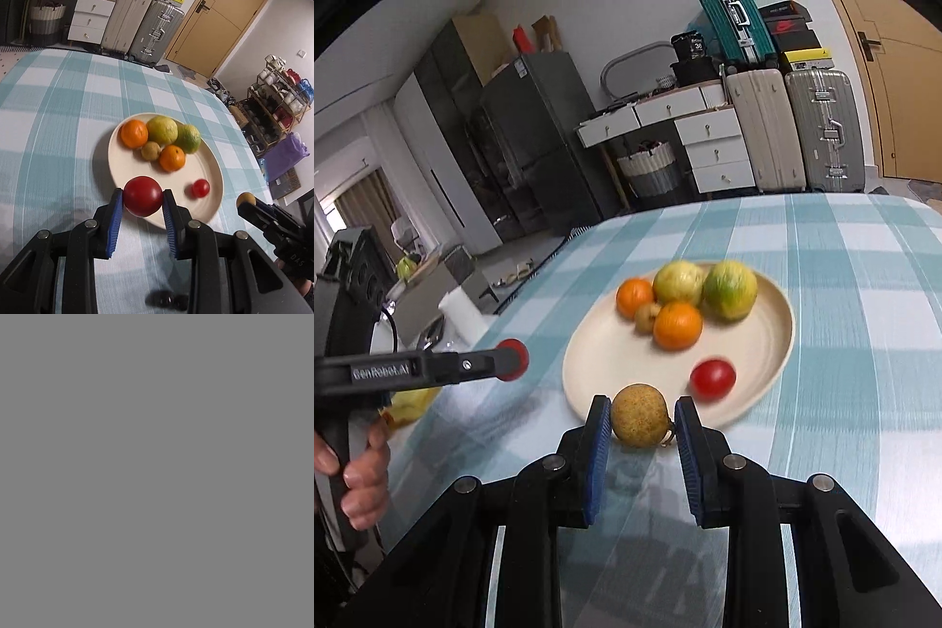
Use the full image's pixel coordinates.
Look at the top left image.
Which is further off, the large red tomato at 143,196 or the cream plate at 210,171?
The cream plate
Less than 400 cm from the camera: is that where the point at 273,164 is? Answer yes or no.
Yes
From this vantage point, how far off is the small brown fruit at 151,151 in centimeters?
25.0 cm
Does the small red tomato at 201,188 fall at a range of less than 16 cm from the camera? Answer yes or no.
No
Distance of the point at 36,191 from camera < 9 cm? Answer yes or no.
No
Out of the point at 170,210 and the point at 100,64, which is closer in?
The point at 170,210
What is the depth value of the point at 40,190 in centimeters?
16.1 cm
